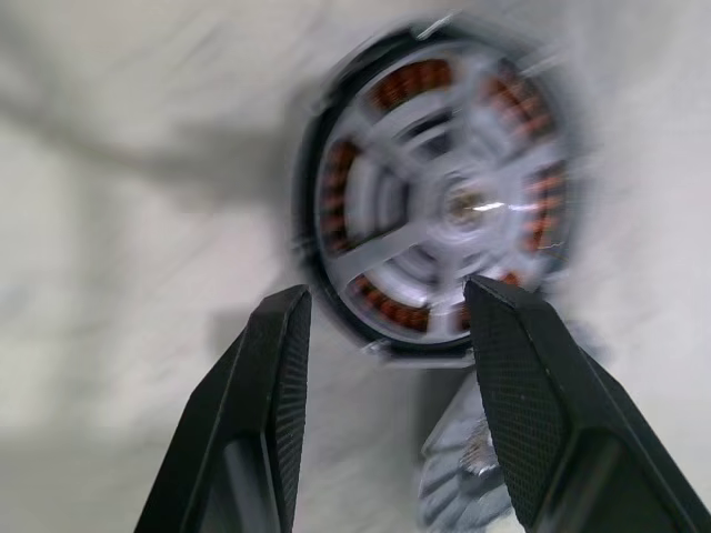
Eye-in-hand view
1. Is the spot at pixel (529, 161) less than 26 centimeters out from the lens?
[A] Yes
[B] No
A
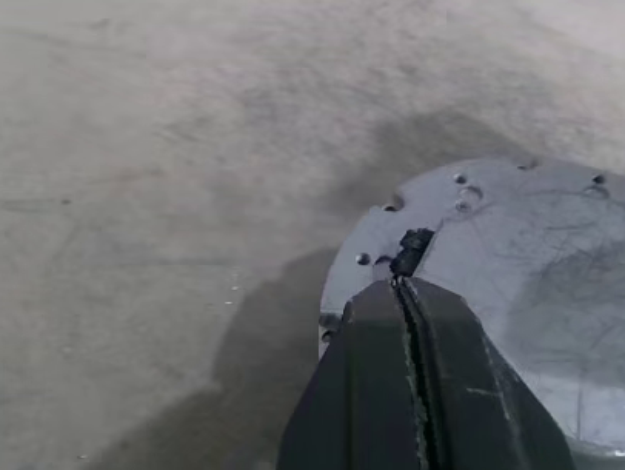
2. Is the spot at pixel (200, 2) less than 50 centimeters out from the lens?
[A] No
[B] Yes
B
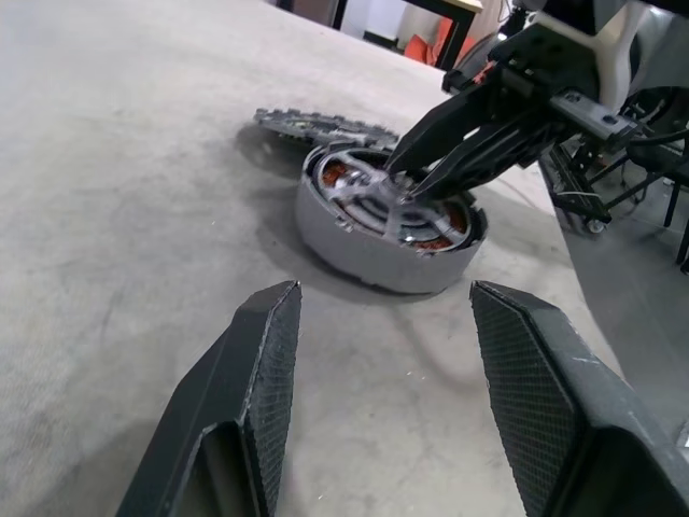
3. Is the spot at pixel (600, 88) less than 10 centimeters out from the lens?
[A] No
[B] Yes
A
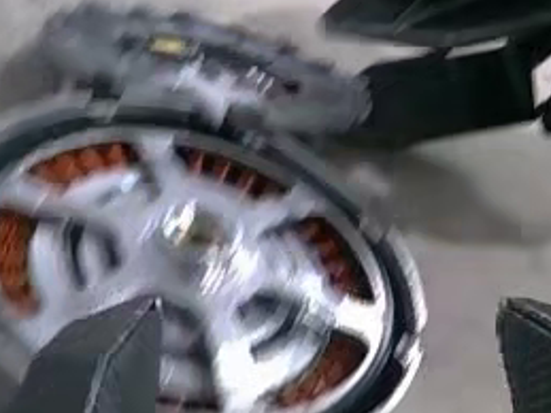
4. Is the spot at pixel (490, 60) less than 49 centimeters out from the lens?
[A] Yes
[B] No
A
